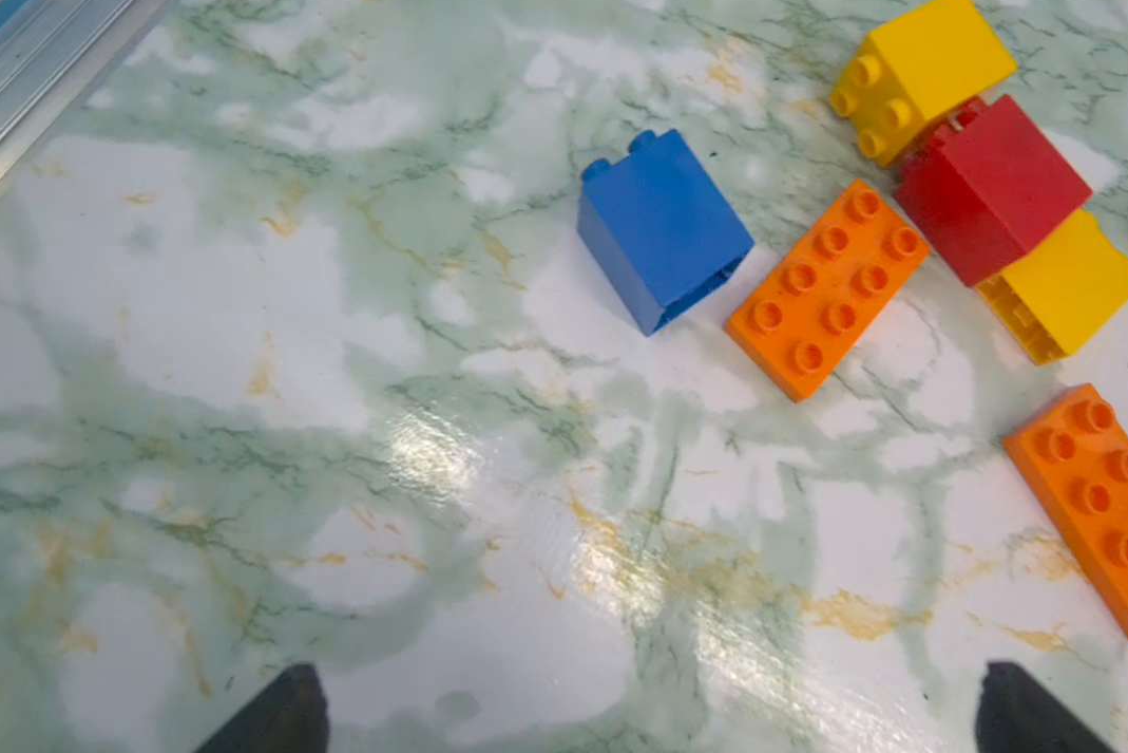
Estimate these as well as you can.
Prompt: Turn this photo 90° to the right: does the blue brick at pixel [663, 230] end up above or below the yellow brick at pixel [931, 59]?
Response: above

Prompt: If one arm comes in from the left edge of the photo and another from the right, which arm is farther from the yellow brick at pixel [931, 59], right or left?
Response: left

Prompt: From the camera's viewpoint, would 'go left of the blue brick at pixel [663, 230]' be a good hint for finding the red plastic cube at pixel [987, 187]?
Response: no

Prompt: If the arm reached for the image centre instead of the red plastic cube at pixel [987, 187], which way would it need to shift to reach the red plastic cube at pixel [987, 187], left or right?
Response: right

